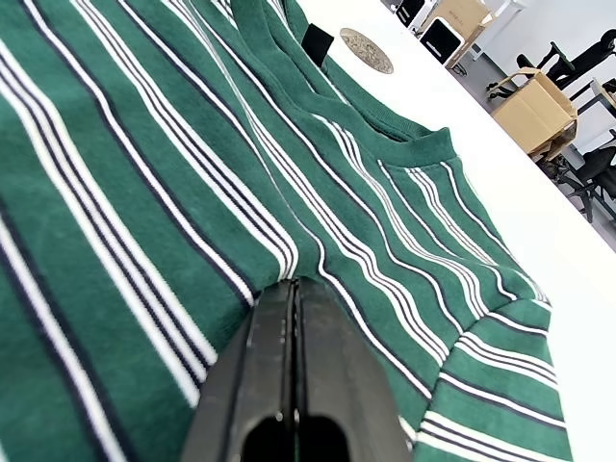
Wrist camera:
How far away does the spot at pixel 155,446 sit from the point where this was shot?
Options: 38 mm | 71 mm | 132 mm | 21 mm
71 mm
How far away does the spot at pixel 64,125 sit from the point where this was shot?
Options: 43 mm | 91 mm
91 mm
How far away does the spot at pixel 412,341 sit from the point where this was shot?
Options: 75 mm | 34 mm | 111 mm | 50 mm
111 mm
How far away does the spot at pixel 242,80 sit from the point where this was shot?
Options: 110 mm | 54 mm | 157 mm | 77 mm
157 mm
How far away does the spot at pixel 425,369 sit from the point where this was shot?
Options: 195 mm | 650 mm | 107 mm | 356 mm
107 mm
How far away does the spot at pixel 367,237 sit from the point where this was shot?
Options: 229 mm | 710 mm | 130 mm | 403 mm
130 mm
